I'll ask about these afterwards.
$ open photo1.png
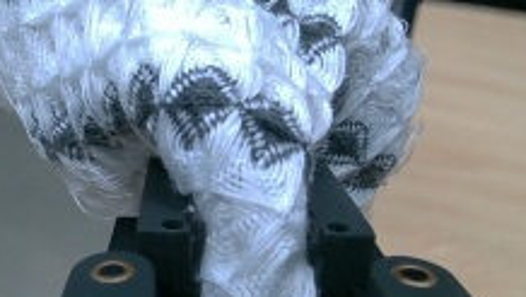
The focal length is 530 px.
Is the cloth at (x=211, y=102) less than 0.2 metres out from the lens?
yes

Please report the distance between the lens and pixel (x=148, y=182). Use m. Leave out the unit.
0.090

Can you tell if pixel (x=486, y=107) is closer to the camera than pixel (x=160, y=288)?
no

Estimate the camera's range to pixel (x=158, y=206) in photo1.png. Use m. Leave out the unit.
0.082

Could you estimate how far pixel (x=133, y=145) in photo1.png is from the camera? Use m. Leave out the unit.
0.096

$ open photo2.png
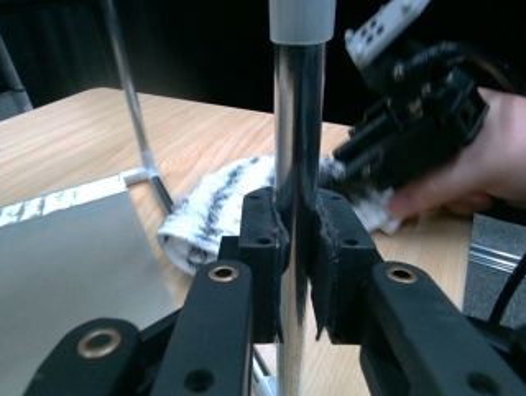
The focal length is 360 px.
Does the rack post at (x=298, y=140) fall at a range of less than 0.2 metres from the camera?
yes

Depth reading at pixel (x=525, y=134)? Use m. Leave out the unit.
0.212

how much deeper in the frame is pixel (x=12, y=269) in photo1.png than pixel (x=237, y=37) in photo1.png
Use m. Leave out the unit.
0.154

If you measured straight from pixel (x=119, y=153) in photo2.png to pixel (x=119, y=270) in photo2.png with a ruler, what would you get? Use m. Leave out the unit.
0.194

